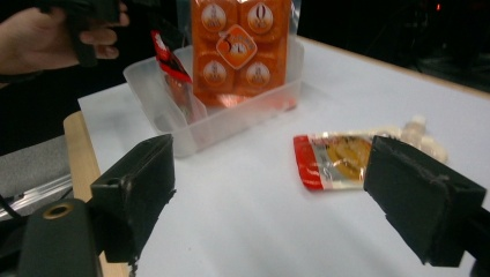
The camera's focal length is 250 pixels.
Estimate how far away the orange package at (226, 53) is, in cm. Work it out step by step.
Real size ~ 14.4 cm
Endpoints: (193, 53), (286, 53)
Apparent size = 286 - 193 = 93 px
Depth = focal length * real size / apparent size = 250 * 14.4 / 93 = 38.7 cm
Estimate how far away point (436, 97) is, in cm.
37.5
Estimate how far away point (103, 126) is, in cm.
41.8
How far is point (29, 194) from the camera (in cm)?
121.7
